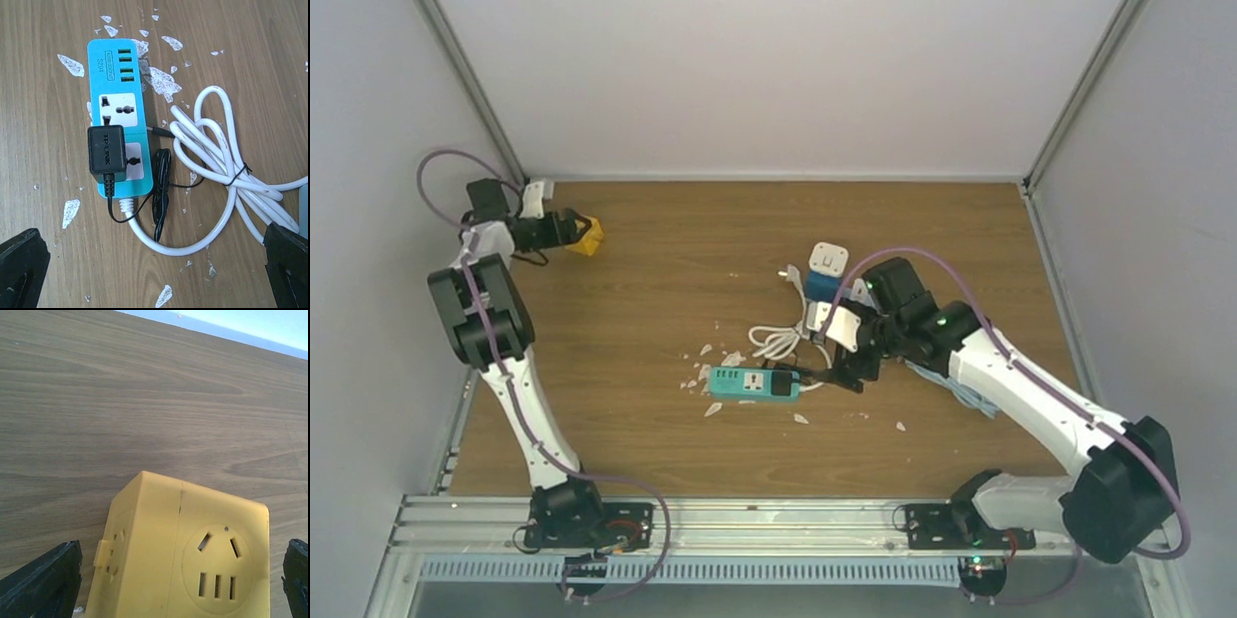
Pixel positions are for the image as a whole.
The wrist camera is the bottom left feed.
### Tell me how to nudge the arm so it's aiming right at the yellow socket cube at (187, 529). Answer in millimeters.
Right: 2 millimeters and up: 13 millimeters

